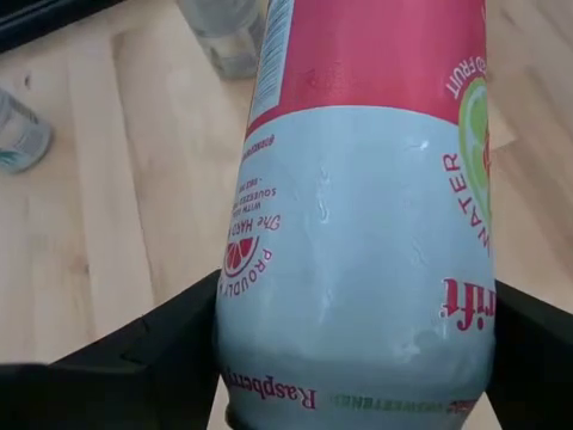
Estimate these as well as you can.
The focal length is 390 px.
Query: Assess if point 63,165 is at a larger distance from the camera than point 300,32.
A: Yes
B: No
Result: A
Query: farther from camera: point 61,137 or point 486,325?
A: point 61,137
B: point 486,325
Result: A
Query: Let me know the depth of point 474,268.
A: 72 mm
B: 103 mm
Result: A
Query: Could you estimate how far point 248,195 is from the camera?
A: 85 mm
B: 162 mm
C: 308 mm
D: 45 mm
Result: A
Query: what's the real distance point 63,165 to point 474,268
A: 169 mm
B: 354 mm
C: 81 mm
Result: B
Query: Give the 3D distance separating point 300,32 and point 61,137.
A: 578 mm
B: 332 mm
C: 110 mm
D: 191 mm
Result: B
